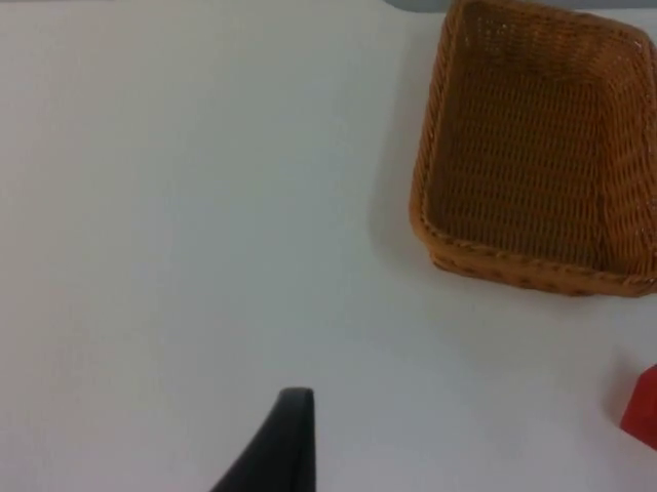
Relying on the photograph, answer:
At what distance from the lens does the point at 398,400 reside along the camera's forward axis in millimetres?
457

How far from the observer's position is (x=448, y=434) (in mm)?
447

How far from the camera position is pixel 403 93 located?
23.95 inches

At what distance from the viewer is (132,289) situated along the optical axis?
48.2cm

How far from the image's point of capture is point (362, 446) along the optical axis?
1.437ft

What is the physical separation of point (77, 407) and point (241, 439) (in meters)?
0.12

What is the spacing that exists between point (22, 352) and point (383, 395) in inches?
10.21

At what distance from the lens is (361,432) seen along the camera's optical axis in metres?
0.44

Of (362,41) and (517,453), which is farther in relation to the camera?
(362,41)

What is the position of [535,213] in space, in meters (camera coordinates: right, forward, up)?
(0.172, 0.536, 0.037)

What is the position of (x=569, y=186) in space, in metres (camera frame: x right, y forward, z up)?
(0.206, 0.553, 0.062)

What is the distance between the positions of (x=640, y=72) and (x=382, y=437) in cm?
40.0

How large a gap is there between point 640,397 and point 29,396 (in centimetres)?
42.9

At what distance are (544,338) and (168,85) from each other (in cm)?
39.9

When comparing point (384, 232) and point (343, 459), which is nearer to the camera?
point (343, 459)

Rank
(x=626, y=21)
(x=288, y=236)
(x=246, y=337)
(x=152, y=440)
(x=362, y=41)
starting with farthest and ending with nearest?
(x=626, y=21), (x=362, y=41), (x=288, y=236), (x=246, y=337), (x=152, y=440)

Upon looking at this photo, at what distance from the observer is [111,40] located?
0.61 metres

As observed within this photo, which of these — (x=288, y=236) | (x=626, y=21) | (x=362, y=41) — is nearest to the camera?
(x=288, y=236)

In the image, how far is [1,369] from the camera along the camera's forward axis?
17.47 inches

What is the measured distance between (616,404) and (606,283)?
0.10 meters

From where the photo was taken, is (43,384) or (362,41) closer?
(43,384)

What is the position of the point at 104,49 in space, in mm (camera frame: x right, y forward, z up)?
(-217, 604, 198)

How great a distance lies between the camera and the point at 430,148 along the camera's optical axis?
1.624ft
